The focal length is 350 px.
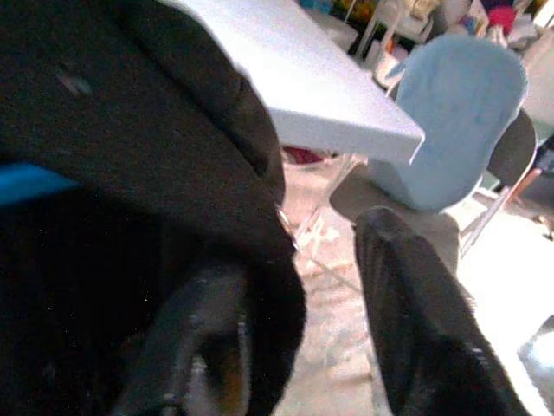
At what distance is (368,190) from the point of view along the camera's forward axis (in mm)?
991

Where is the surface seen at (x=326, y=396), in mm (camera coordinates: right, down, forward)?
(137, 508, 933)

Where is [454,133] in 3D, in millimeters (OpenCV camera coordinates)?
(456, -184, 889)

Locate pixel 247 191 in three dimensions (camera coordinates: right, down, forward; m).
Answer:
(-0.006, -0.003, 0.079)

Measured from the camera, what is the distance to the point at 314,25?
80.4 cm

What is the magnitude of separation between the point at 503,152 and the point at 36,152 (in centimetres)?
107.6

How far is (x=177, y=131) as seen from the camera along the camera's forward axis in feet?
0.248

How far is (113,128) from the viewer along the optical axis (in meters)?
0.067

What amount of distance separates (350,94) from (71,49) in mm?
449

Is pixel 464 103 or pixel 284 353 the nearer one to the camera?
pixel 284 353

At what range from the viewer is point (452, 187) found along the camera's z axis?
0.917 m

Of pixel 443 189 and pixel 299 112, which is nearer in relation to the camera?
pixel 299 112

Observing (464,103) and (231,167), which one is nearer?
(231,167)

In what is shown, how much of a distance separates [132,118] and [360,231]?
0.062 meters

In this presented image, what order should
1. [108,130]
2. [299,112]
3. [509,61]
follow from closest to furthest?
[108,130] → [299,112] → [509,61]

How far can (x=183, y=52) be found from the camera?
81mm

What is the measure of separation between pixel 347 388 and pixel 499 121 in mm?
803

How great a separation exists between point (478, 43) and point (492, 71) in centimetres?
7.8

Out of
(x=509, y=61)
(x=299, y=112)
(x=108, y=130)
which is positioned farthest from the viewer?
(x=509, y=61)

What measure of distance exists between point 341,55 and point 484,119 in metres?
0.447

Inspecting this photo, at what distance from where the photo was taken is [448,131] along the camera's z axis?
89.3cm

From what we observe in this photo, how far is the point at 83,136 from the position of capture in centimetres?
6.6

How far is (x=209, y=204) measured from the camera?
7.3cm
